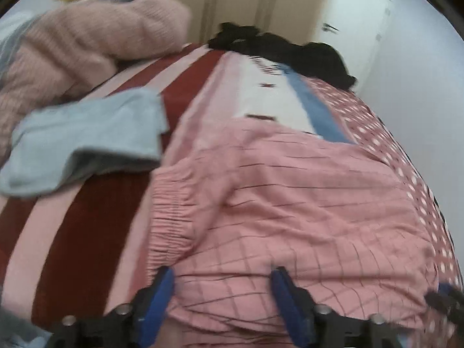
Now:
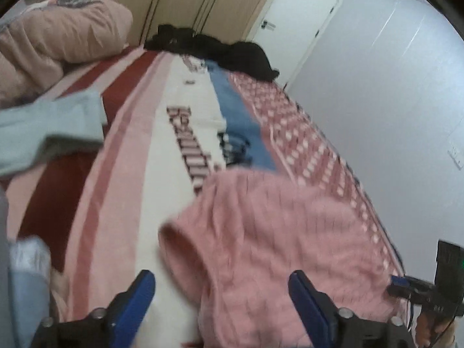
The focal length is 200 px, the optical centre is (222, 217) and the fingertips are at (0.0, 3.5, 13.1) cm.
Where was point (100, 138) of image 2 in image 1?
[152, 153]
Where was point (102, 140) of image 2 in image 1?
[158, 156]
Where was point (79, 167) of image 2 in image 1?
[125, 194]
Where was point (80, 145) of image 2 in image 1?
[125, 166]
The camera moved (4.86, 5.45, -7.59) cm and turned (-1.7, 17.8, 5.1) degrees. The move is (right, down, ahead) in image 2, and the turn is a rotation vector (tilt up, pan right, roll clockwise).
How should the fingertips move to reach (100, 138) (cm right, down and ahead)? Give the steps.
Same point in image 1: (152, 153)
Lens distortion: too large to triangulate
Estimated depth ≈ 22.3 cm
Right of the camera ≈ -16.9 cm
Down from the camera ≈ -11.1 cm
From the fingertips = (right, down, depth) − fingertips = (-16.9, -11.1, 22.3) − (0.0, 3.5, 13.1) = (-16.9, -14.6, 9.2) cm
Between the fingers? no
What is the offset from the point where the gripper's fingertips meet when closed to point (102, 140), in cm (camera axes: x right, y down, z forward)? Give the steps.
Same point in image 1: (158, 156)
Lens distortion: too large to triangulate
Estimated depth ≈ 22.8 cm
Right of the camera ≈ -16.7 cm
Down from the camera ≈ -10.9 cm
From the fingertips = (right, down, depth) − fingertips = (-16.7, -10.9, 22.8) − (0.0, 3.5, 13.1) = (-16.7, -14.4, 9.7) cm
Between the fingers? no
